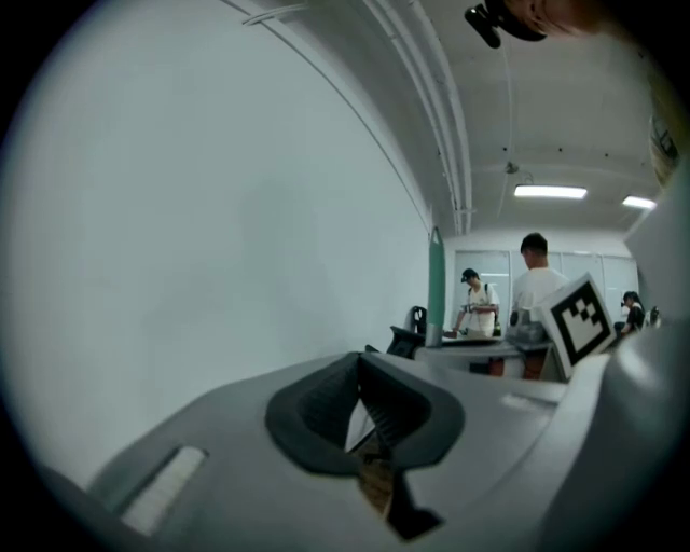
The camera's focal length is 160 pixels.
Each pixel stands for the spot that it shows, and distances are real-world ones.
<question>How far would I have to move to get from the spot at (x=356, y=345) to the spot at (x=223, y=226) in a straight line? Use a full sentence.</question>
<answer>In the real scene, the spot at (x=356, y=345) and the spot at (x=223, y=226) are separated by 78.7 centimetres, point to point.</answer>
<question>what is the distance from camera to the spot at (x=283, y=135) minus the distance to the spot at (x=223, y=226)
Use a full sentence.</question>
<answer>Relative to the camera, the spot at (x=283, y=135) is deeper than the spot at (x=223, y=226) by 8.8 centimetres.</answer>
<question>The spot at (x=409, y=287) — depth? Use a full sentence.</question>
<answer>The camera sees the spot at (x=409, y=287) at a depth of 147.1 centimetres.</answer>
